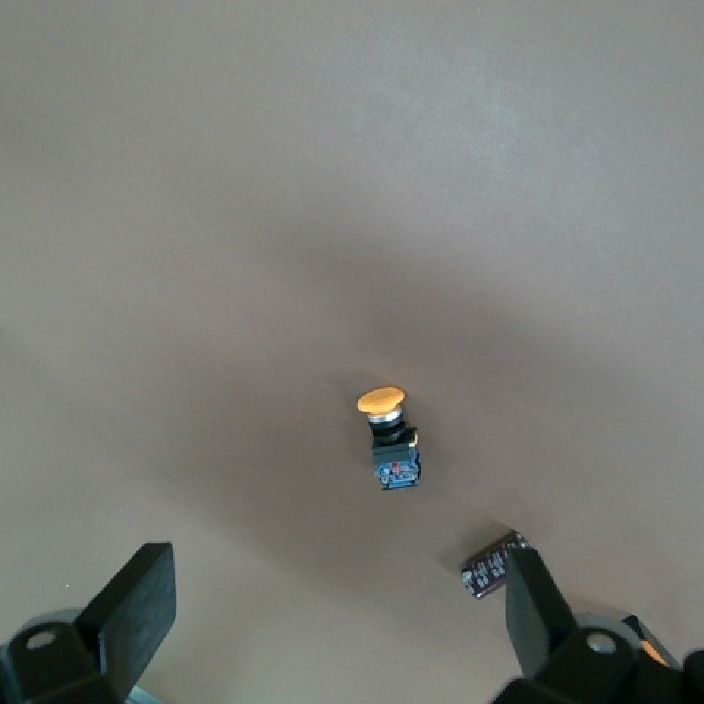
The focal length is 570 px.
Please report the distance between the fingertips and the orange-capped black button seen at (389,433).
approx 29.6 cm

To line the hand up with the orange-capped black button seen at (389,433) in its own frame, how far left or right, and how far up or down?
right by 1.8 cm, down by 3.8 cm

